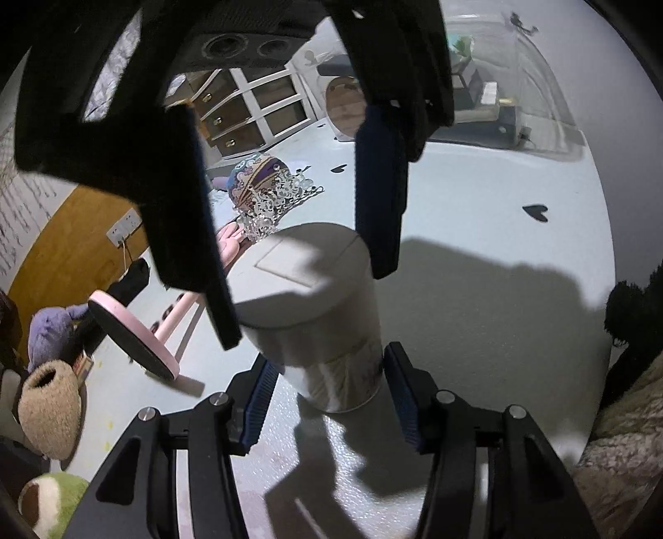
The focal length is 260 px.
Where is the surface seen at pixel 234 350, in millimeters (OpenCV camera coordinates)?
(-68, 49, 170)

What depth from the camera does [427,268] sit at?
6.22 inches

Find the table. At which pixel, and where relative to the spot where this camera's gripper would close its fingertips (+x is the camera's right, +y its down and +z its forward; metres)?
[477,216], offset (0.117, -0.088, 0.041)

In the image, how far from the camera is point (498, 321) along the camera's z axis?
0.115 m

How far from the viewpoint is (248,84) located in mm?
486

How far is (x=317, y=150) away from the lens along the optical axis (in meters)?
0.419

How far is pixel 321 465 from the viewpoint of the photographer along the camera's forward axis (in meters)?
0.101

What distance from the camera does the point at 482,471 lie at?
0.073 meters

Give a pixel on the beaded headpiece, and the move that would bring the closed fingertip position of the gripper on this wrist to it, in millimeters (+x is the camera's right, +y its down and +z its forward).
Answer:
(265, 187), offset (-72, -144, 137)

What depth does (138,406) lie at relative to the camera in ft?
0.540

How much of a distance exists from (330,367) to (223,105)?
0.767m

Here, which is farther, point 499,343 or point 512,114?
point 512,114

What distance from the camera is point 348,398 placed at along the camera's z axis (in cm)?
10.1

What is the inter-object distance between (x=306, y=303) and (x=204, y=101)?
862 mm

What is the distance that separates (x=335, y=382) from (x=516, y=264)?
0.445 ft

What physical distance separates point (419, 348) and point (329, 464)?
2.98 inches

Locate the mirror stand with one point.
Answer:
[137,332]

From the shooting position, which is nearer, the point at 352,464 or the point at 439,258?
the point at 352,464

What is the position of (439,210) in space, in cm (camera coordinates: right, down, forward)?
(9.1, -6.1, 19.2)

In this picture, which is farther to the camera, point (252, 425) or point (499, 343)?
point (499, 343)
